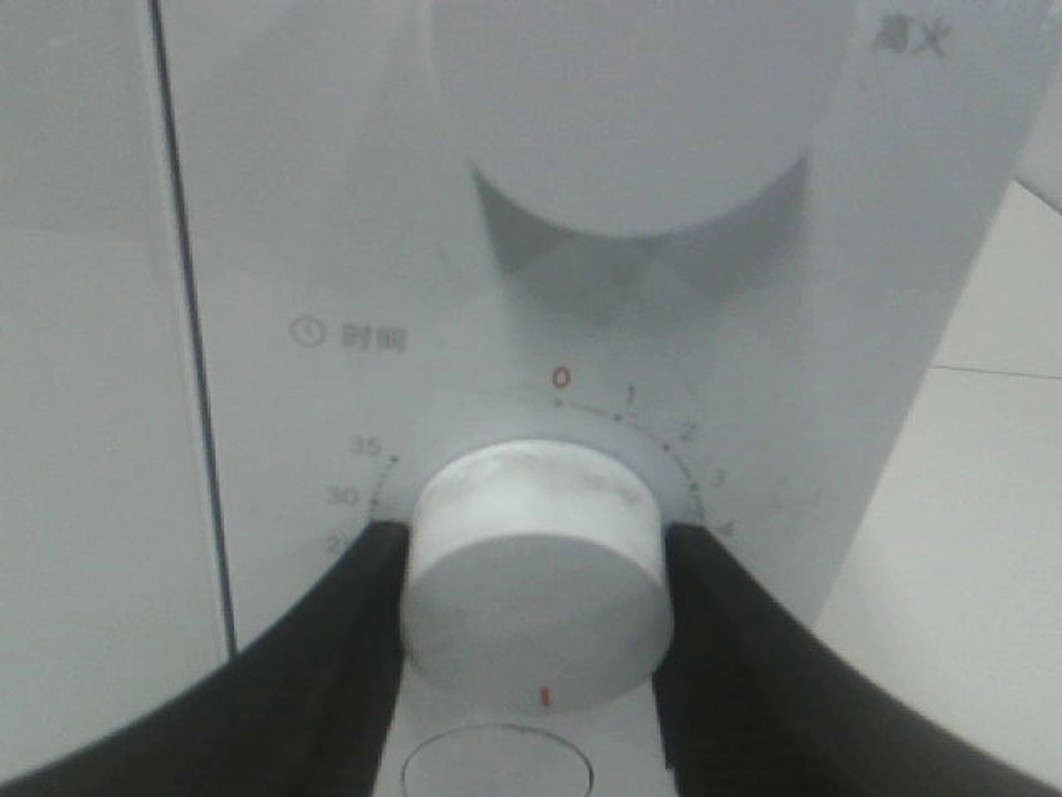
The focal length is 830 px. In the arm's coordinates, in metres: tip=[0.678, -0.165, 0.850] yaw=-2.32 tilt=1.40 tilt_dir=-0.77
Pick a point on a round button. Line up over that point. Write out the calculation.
Round button: pixel (498, 774)
Going straight down, the gripper lands at: (533, 584)
Error right in the picture ≈ 0.002 m
Error up in the picture ≈ 0.007 m (measured parallel to the ground, though from here the point appears below the landing spot)
Picture right, in the arm's axes = (cos(yaw), sin(yaw)) = (cos(-2.32), sin(-2.32)) = (-0.681, -0.732)
Picture up, in the arm's axes = (-sin(yaw), cos(yaw)) = (0.732, -0.681)
Move = error right × picture right + error up × picture up = 0.002 × (-0.681, -0.732) + 0.007 × (0.732, -0.681) = (0.004, -0.006) m
Goal = tip + move = (0.678, -0.165) + (0.004, -0.006) = (0.682, -0.171) m
Distance to move = √(0.004² + (-0.006)²) = 0.007 m
Lined up before moving (within 0.02 m)? 0.007 < 0.02, so yes
